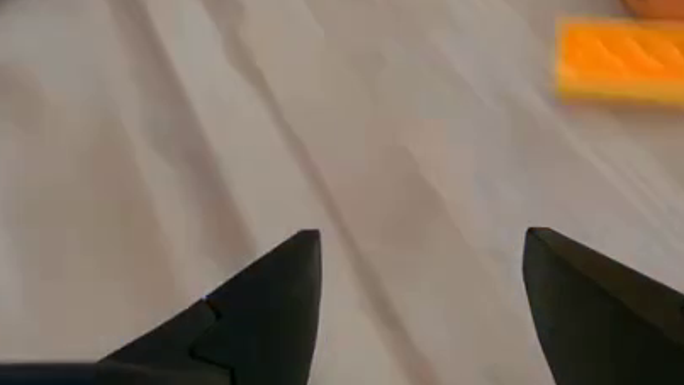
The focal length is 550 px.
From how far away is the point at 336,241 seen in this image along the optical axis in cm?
27.7

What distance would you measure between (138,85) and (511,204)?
240mm

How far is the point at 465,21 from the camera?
11.69 inches

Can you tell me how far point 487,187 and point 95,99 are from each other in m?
0.254

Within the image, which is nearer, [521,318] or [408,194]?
[521,318]

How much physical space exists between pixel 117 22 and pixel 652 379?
0.388 metres

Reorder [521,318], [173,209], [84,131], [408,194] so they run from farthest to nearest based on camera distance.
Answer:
[84,131] → [173,209] → [408,194] → [521,318]

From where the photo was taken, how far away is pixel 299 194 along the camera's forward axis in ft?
0.957

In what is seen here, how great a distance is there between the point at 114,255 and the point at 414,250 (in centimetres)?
16.8

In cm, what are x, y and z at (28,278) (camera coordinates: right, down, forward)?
(-17.9, 4.9, 32.4)

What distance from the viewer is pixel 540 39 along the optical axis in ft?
0.921

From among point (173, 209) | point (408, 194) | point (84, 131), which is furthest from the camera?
point (84, 131)

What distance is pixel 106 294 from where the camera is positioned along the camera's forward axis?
305 mm

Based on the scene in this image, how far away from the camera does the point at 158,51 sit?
354 millimetres

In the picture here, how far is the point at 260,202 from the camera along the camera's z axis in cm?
29.7

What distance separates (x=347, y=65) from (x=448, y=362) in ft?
0.548

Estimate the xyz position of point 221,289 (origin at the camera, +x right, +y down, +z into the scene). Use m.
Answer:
(-0.017, 0.013, 0.079)

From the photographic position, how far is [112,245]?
1.033 feet

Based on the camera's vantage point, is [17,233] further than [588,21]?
Yes

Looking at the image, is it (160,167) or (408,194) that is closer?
(408,194)

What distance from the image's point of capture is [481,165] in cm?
26.8

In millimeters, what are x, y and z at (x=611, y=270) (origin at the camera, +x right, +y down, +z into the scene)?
(41, 12, 82)

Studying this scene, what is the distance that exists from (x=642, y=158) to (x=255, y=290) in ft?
0.752
